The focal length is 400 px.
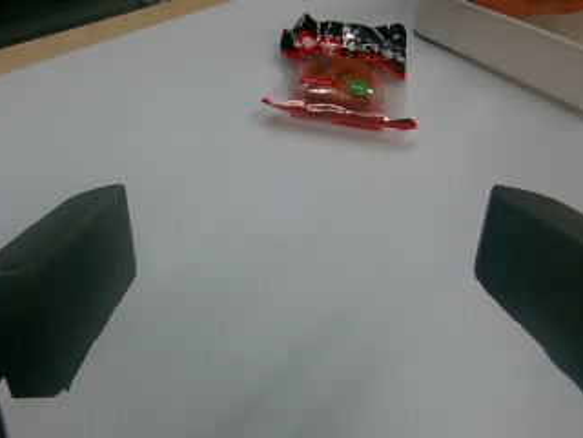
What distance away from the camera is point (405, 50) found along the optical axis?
1.221ft

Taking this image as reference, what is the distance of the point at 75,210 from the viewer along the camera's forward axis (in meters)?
0.077

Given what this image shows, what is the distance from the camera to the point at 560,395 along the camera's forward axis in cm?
19.8

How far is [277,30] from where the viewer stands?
0.402 m

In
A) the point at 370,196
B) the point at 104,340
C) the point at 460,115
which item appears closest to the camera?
the point at 104,340

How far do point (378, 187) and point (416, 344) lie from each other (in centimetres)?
11.1

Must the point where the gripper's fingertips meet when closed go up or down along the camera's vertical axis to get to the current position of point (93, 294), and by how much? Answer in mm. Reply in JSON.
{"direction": "down", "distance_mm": 19}

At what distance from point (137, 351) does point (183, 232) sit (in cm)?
7.3

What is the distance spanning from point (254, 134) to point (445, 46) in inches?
9.60

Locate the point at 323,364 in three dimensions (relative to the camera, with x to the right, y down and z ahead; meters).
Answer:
(0.015, 0.071, 0.193)

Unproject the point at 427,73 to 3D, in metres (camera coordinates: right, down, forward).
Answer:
(0.129, -0.138, 0.378)

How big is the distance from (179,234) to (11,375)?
6.82 inches

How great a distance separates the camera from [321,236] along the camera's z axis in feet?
0.797

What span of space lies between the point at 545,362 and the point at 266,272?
15.3 centimetres

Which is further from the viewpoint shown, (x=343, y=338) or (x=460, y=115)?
(x=460, y=115)

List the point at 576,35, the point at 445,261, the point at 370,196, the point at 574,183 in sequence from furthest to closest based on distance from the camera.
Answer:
the point at 576,35 → the point at 574,183 → the point at 370,196 → the point at 445,261

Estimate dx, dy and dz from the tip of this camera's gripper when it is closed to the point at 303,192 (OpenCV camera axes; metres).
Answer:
(0.006, -0.013, 0.157)

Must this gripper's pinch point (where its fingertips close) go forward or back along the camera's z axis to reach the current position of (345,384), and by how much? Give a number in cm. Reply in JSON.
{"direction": "forward", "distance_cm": 8.1}

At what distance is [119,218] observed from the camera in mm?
85

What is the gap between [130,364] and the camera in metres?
0.183

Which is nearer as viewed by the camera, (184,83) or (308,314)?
(308,314)

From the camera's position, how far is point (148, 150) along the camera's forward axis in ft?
0.898

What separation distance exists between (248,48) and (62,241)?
13.77 inches

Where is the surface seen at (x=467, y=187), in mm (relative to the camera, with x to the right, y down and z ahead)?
(125, -23, 285)

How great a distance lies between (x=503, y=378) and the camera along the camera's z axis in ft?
0.655

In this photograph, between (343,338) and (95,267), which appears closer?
(95,267)

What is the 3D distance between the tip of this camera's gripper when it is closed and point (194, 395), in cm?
11.9
